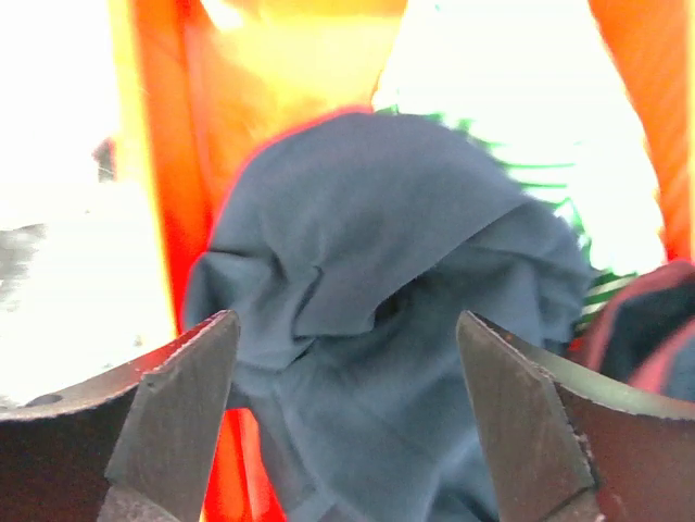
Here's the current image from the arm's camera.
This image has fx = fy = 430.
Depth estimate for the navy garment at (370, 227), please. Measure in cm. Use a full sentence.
From the look of it, the navy garment at (370, 227) is 18.3 cm from the camera.
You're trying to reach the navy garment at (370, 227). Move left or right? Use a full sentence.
Aligning the TCP with the navy garment at (370, 227) requires a shift to the right.
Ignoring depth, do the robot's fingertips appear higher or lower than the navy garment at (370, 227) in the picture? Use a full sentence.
The robot's fingertips are lower in the picture.
